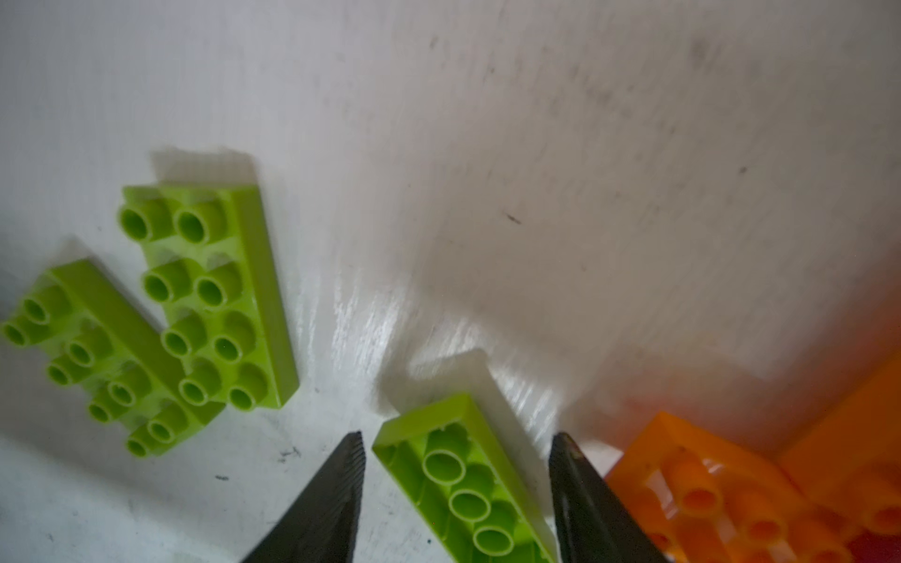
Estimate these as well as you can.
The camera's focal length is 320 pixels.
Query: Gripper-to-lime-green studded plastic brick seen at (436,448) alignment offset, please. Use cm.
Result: Approximately 0.7 cm to the left and 0.5 cm up.
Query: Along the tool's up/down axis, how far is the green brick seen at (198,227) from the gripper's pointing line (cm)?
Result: 6.1 cm up in the wrist view.
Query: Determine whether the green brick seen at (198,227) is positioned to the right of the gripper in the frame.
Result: no
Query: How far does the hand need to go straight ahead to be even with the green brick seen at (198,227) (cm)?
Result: That'd be 1.7 cm.
